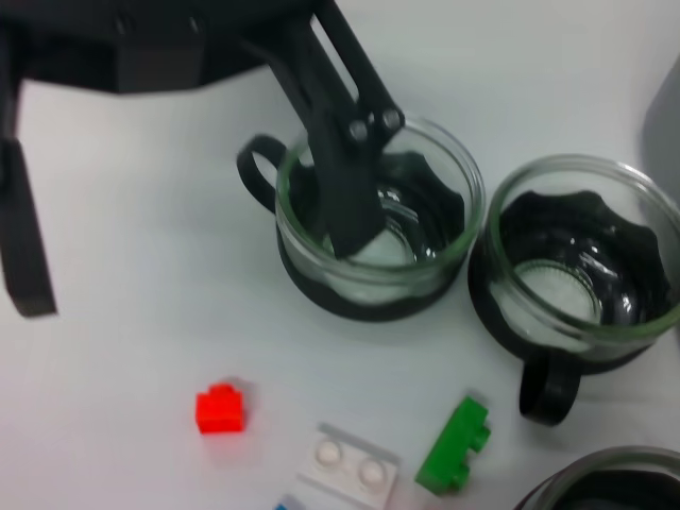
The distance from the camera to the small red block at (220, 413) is 0.22 m.
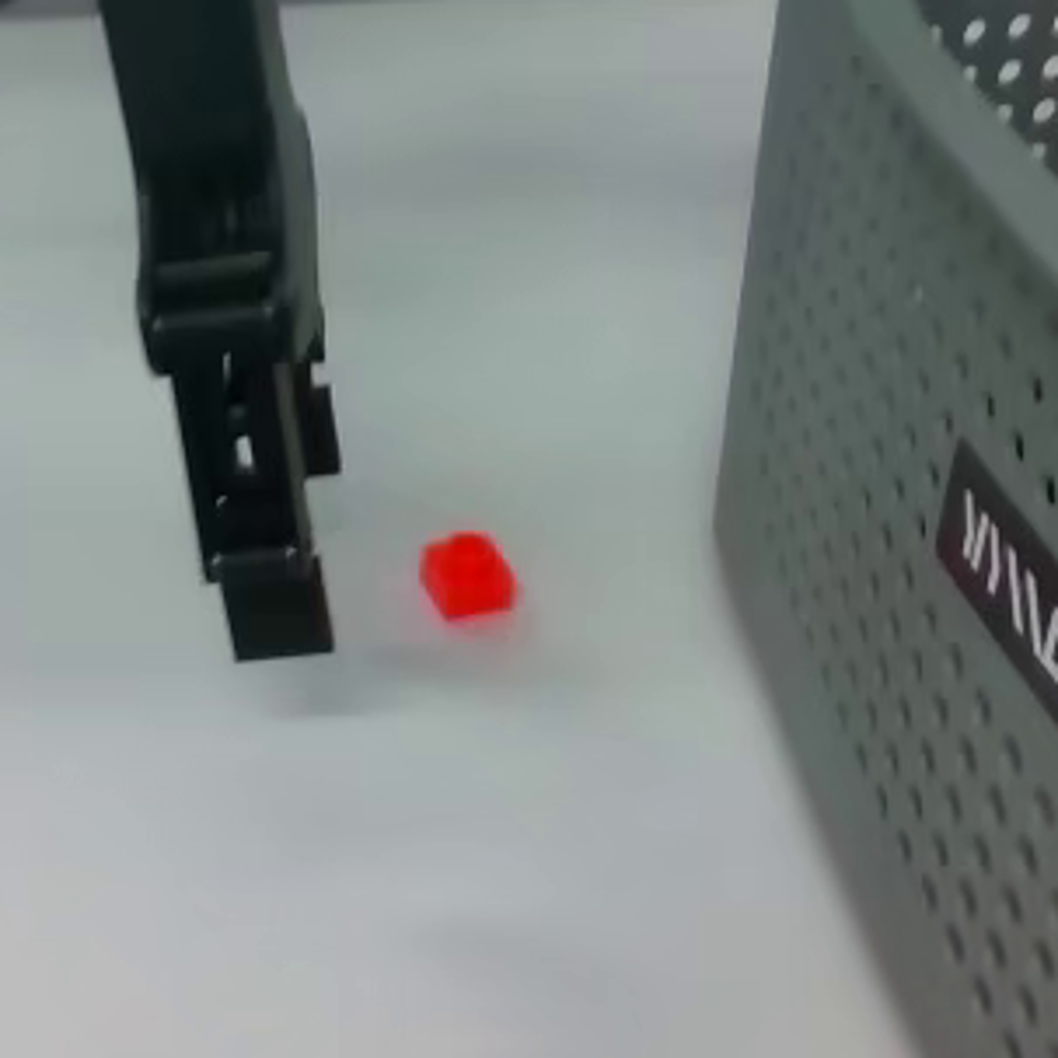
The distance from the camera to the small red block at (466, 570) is 0.45 m.
